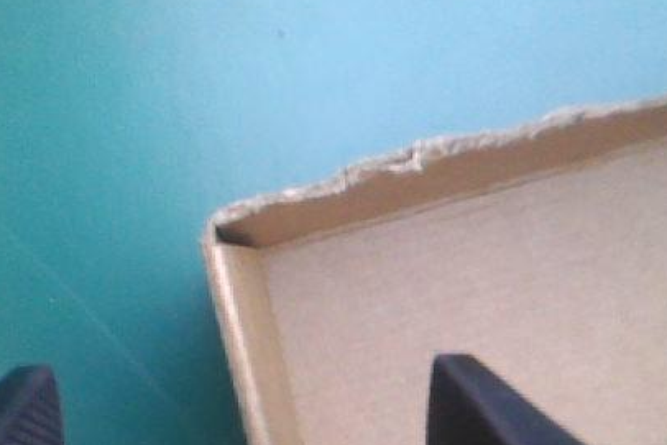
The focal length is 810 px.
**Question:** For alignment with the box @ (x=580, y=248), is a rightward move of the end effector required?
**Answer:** Yes

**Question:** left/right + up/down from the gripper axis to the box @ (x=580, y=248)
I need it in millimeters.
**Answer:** It's 107 millimeters to the right and 31 millimeters down in the gripper's frame.

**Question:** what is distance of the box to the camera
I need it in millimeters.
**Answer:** It's 255 millimeters away.

